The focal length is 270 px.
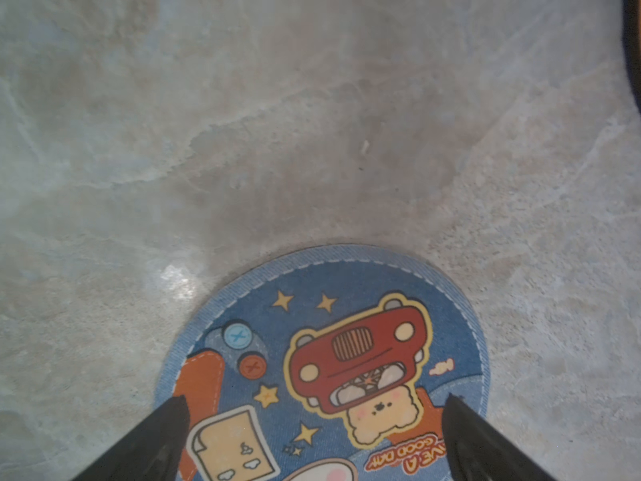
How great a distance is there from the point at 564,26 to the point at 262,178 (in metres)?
0.140

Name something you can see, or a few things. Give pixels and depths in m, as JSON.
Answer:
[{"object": "blue cartoon coaster", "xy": [329, 366], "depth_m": 0.137}]

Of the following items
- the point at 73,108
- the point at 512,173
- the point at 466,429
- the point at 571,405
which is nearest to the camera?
the point at 466,429

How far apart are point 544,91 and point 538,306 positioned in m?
0.101

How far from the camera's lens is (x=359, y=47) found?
0.106 metres

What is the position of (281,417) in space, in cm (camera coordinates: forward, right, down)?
(14.0, -2.0, 8.7)

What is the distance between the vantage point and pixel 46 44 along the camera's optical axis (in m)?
0.093

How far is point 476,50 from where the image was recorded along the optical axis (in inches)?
4.42

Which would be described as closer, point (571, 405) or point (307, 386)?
point (307, 386)

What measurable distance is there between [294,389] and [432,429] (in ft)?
0.286

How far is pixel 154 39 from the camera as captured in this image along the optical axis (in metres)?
0.097

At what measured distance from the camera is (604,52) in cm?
12.0

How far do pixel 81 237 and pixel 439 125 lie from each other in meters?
0.155

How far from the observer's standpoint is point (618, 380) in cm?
16.8

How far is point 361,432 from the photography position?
14.9 centimetres

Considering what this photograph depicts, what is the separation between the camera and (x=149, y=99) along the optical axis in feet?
0.330

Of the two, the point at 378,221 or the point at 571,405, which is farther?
the point at 571,405

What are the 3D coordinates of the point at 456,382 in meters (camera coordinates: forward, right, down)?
(0.150, 0.077, 0.075)
